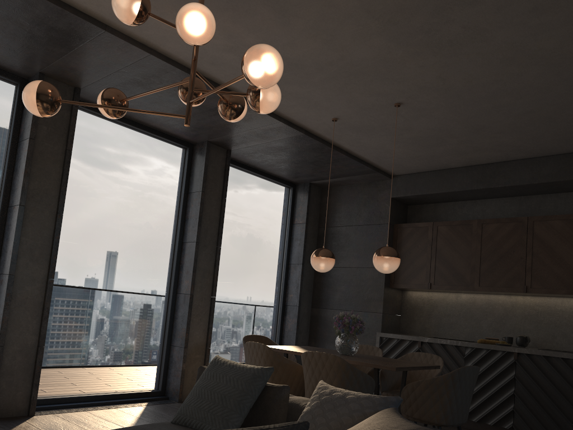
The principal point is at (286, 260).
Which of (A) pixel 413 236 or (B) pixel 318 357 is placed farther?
(A) pixel 413 236

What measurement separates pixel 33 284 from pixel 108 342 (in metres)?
1.10

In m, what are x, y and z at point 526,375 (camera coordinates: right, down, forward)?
(2.51, 1.21, 5.15)

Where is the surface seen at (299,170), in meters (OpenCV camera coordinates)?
(0.17, -1.21, 6.65)

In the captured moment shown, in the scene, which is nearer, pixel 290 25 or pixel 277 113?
pixel 290 25

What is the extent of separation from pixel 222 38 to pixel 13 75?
2.15 metres

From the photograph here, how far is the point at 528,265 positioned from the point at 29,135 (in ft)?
17.1

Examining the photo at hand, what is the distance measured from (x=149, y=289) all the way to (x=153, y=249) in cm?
45

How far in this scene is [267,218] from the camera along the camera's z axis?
274 inches

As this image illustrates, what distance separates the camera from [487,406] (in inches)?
212

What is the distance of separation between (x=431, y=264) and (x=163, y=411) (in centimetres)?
364

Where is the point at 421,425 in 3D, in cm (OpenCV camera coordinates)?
(150, 183, 547)

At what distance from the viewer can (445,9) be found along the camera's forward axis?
307 cm

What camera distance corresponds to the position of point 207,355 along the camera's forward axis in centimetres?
578

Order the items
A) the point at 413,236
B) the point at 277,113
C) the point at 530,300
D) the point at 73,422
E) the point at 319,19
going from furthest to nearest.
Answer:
the point at 413,236
the point at 530,300
the point at 277,113
the point at 73,422
the point at 319,19

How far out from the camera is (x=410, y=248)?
6496 mm

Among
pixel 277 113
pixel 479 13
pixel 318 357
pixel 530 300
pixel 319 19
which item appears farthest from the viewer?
pixel 530 300

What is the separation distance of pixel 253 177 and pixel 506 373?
12.9ft

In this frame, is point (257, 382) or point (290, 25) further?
point (290, 25)

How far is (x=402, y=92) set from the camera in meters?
4.23

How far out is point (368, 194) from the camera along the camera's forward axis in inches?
271

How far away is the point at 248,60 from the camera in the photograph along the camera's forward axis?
7.07 feet

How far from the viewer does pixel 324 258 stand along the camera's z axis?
4.67 m
